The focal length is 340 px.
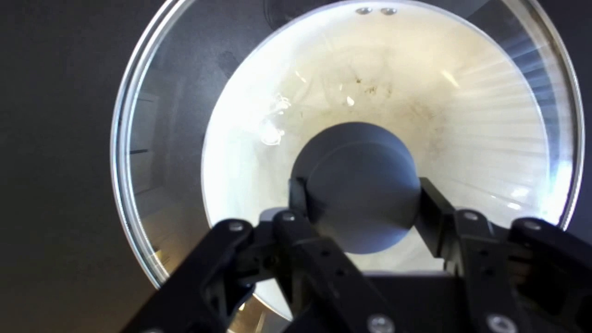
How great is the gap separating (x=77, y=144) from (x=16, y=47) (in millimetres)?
101

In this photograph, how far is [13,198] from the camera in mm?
337

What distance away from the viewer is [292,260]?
10.2 cm

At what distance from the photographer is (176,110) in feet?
1.045

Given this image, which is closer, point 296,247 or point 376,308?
point 376,308

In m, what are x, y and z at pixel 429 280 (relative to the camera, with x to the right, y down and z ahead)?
(0.037, 0.032, 0.095)

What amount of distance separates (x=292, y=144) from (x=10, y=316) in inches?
13.96

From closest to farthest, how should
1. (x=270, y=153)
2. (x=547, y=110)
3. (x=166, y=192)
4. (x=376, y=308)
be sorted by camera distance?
(x=376, y=308) → (x=547, y=110) → (x=270, y=153) → (x=166, y=192)

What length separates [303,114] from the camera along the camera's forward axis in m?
0.265

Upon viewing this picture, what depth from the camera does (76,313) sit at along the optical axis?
354 millimetres

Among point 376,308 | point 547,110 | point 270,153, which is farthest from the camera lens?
point 270,153

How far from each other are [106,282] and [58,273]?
1.95 inches

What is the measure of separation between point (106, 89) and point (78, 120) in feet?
0.134

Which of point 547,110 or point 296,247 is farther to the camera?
point 547,110

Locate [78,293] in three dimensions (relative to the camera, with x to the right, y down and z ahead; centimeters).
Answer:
(-22.7, 13.0, 35.1)

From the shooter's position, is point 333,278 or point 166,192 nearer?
point 333,278

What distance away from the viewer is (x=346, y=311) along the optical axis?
73 millimetres

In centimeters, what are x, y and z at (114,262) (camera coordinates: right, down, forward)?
(-18.7, 9.6, 34.6)

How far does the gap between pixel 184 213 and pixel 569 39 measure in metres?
0.394

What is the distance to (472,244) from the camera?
0.331 ft

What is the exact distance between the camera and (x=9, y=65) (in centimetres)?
31.7

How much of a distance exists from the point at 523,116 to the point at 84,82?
0.363m

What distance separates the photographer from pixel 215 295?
0.092m
